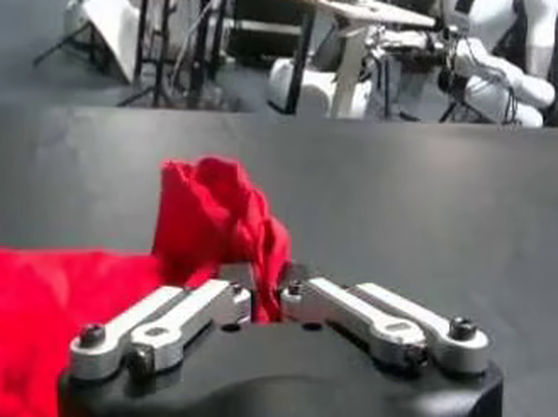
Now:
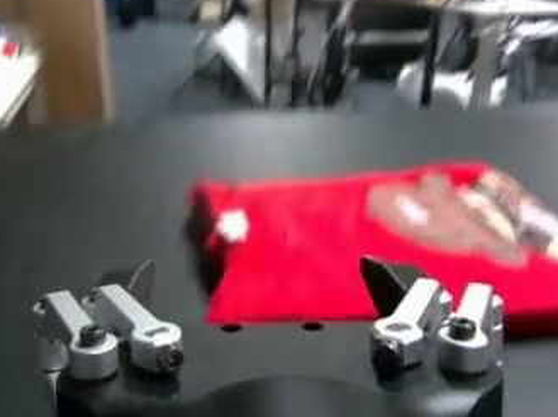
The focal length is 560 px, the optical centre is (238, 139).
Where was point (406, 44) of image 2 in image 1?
[284, 34]
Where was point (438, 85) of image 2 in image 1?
[307, 82]
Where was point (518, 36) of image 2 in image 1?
[384, 42]
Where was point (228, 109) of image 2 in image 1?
[87, 86]
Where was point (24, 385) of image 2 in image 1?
out of view
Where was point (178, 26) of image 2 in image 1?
out of view
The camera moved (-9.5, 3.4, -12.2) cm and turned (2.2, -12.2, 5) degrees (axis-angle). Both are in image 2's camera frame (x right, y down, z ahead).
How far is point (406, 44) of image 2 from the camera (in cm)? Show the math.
Match in image 1: (284, 34)
Lens distortion: small
With the camera's turn undone = (284, 34) rotated by (-2.2, 12.2, -5) degrees = (398, 43)
Disparity in x = 398 - 406 = -8 px, too small to triangulate
Depth ≈ 405.5 cm
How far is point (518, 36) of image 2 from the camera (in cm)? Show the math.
Match in image 1: (384, 42)
Lens distortion: small
With the camera's turn undone = (384, 42) rotated by (-2.2, 12.2, -5) degrees = (510, 38)
Disparity in x = 510 - 518 = -8 px, too small to triangulate
Depth ≈ 207.6 cm
